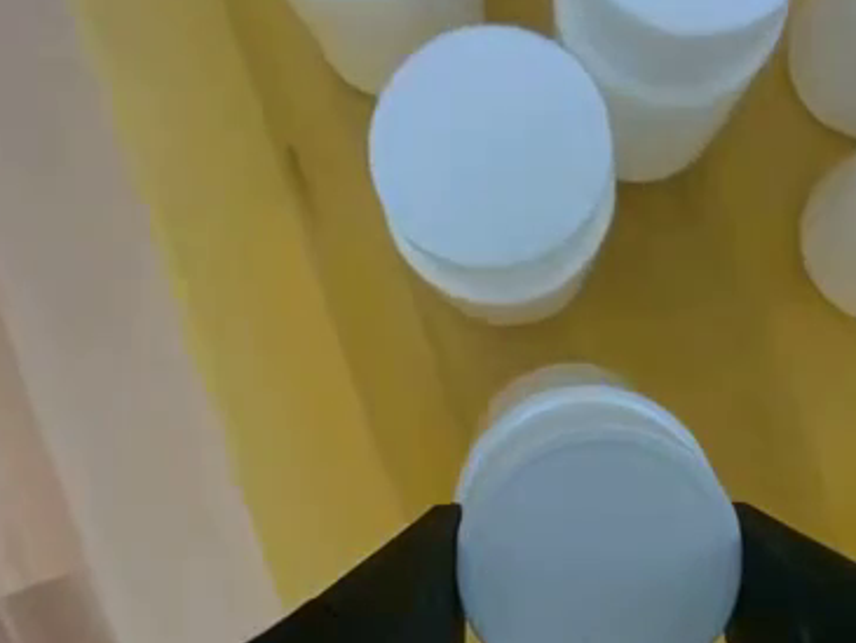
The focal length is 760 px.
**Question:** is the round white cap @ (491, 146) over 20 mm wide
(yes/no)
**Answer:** yes

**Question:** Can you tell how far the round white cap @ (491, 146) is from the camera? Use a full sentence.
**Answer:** In camera coordinates, the round white cap @ (491, 146) has a depth of 110 mm.

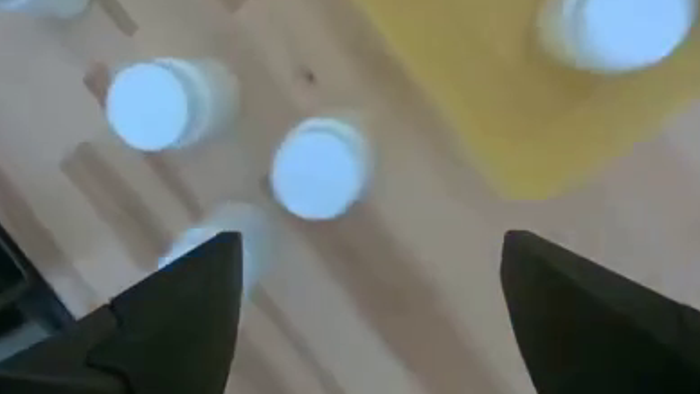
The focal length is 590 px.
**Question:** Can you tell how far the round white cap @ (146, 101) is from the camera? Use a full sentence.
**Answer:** In camera coordinates, the round white cap @ (146, 101) has a depth of 238 mm.

